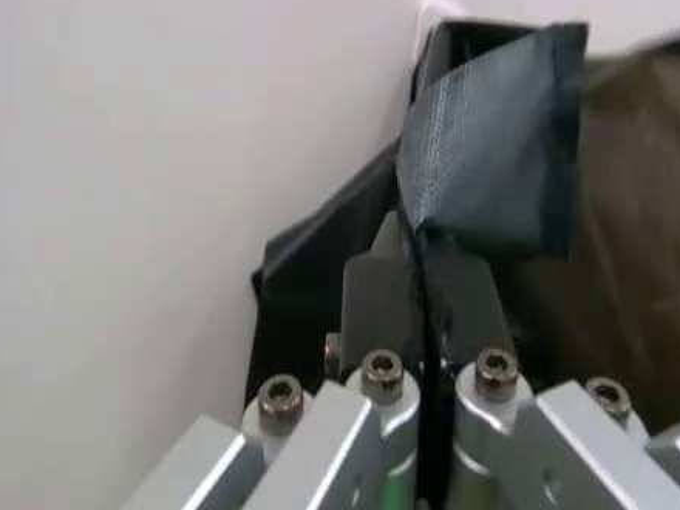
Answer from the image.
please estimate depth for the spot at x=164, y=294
Maybe 0.398 m.

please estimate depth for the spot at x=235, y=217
Maybe 0.410 m.

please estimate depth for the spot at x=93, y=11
Maybe 0.348 m.

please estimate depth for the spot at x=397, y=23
Maybe 0.437 m.

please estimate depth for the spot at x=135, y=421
Maybe 0.406 m.

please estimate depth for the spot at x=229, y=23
Maybe 0.384 m.

